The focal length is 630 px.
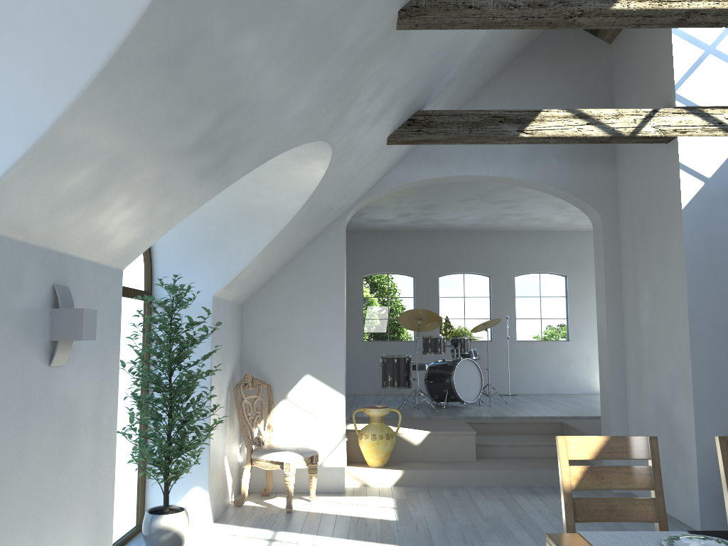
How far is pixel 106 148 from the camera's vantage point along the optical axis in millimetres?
2217

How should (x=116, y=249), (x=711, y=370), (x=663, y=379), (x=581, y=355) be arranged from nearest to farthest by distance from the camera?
(x=116, y=249) → (x=711, y=370) → (x=663, y=379) → (x=581, y=355)

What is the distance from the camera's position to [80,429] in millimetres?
2750

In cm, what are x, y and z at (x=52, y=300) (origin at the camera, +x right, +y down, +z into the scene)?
(-124, 11, 251)

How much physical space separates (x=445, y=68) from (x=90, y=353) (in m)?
3.26

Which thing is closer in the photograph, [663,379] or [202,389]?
[202,389]

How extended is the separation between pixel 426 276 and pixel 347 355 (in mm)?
2009

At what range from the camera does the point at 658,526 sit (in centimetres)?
282

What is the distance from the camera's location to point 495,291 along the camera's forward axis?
11.4 m

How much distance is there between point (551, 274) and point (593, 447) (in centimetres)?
894

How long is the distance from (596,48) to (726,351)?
3.36 metres

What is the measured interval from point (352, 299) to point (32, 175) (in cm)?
947

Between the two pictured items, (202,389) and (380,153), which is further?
(380,153)

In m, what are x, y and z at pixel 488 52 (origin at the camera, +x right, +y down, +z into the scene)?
(1.06, -1.88, 5.37)

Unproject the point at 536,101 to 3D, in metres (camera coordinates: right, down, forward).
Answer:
(1.77, -1.76, 6.46)

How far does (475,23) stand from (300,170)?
1.76m

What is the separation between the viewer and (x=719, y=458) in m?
2.93

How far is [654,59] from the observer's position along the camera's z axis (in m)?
5.52

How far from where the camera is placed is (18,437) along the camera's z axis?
2.26m

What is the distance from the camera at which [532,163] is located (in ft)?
21.0

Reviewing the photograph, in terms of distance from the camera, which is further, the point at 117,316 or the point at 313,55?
the point at 117,316

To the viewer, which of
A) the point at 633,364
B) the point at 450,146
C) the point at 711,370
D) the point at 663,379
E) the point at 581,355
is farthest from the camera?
the point at 581,355

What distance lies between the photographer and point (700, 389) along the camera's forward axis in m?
4.88
